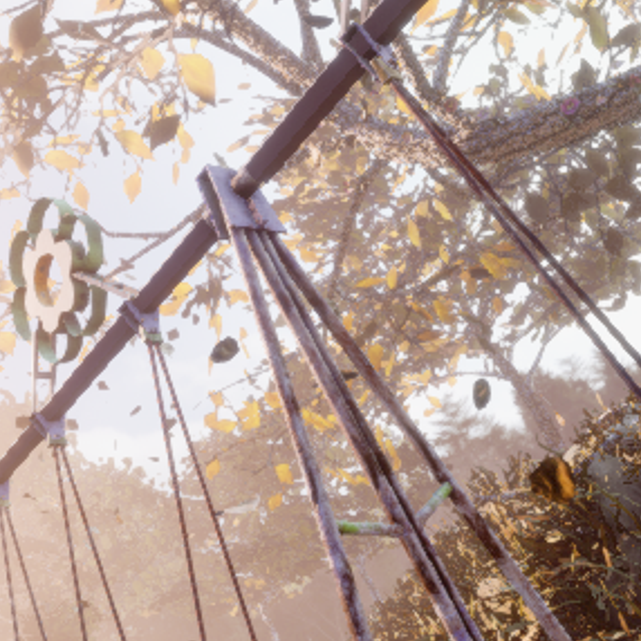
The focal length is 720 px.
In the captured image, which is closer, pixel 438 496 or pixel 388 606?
pixel 438 496

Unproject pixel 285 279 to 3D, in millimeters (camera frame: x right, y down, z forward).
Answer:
(-200, -198, 3759)

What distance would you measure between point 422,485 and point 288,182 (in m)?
20.9

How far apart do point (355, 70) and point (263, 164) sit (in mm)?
651

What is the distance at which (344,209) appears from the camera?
4450 centimetres

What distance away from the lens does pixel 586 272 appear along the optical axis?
125ft

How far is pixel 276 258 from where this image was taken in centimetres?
381

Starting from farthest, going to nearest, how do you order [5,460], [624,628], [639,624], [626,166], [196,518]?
[196,518] > [626,166] > [639,624] > [624,628] > [5,460]

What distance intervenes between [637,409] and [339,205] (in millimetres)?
31732

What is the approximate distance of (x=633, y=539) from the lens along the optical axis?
29.5ft

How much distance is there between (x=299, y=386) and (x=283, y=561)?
12.8m

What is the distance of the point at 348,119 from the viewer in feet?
57.4

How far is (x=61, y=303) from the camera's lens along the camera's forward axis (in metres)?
4.95

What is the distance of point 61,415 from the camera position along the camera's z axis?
5.14 m

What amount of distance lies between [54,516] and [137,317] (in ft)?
150

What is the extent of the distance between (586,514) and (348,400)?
6.74 m

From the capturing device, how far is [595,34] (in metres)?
19.1

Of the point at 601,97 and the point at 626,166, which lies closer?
the point at 601,97

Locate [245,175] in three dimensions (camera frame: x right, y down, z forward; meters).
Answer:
(-0.42, -0.74, 3.82)

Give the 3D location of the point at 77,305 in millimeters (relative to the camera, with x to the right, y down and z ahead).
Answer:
(-1718, -85, 4896)

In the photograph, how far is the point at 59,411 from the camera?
5.05m

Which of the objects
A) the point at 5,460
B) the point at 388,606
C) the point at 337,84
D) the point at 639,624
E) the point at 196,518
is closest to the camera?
the point at 337,84

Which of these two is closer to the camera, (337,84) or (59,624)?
(337,84)
